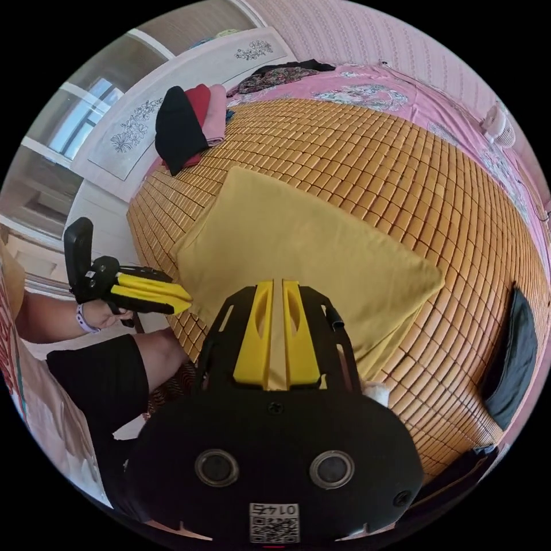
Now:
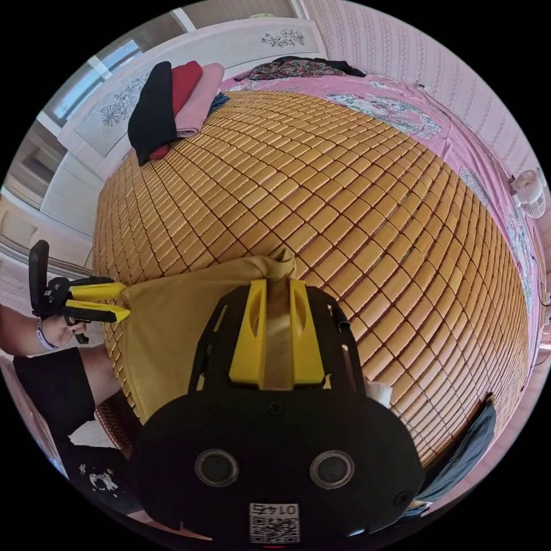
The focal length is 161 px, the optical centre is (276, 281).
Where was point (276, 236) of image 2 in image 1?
[316, 186]
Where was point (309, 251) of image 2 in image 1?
[339, 189]
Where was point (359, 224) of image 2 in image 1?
[363, 170]
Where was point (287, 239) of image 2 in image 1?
[324, 186]
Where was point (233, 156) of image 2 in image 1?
[265, 150]
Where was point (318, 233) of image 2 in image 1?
[341, 180]
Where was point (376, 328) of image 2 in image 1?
[395, 221]
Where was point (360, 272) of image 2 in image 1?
[373, 194]
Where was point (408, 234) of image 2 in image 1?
[396, 170]
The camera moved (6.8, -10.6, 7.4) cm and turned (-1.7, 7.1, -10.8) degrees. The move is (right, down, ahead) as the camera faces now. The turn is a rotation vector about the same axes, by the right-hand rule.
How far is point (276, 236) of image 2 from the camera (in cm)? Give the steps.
In image 1: (316, 186)
Lens distortion: too large to triangulate
Depth ≈ 17.1 cm
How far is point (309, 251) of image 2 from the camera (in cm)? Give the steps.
In image 1: (339, 189)
Lens distortion: too large to triangulate
Depth ≈ 16.1 cm
